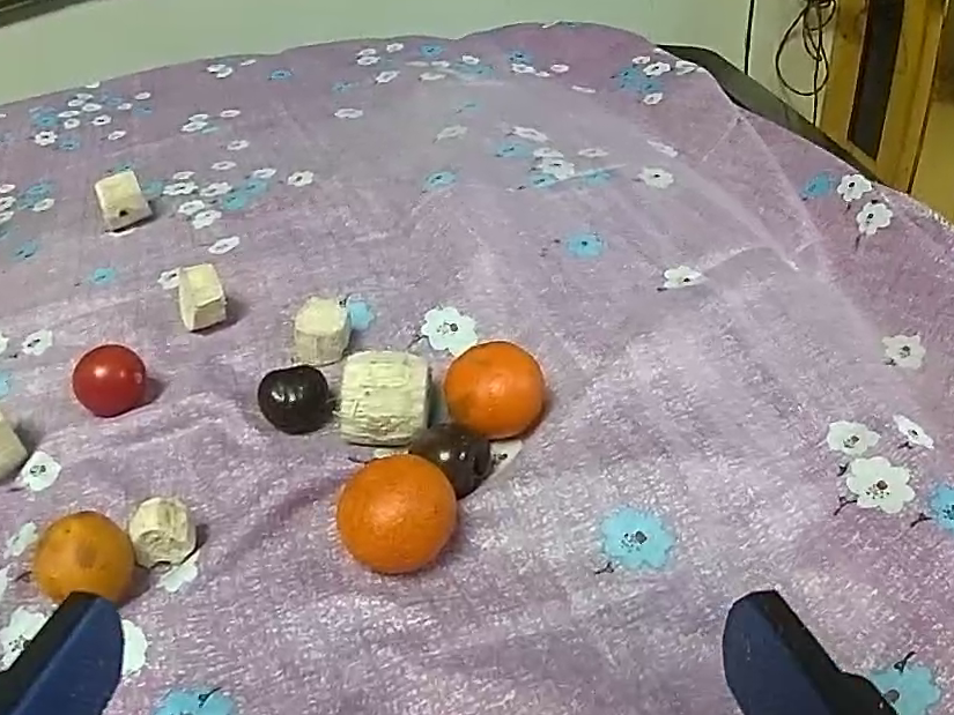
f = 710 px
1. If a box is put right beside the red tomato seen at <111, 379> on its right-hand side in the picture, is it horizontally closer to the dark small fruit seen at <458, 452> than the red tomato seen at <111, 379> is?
yes
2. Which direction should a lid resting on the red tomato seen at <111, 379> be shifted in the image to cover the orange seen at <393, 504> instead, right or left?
right
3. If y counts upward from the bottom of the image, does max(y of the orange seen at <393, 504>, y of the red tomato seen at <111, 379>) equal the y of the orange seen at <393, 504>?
no
